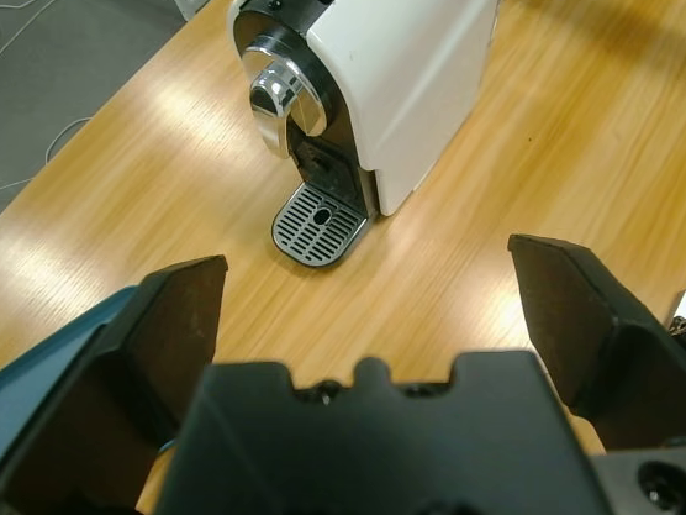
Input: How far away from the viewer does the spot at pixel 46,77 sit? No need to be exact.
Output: 179 cm
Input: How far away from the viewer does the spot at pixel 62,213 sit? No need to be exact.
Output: 47 cm
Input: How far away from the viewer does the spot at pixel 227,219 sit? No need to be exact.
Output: 43 cm
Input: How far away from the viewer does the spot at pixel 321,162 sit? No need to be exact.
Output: 32 cm
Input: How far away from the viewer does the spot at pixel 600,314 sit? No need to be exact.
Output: 7 cm
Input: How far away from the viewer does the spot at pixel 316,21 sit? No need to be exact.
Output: 20 cm
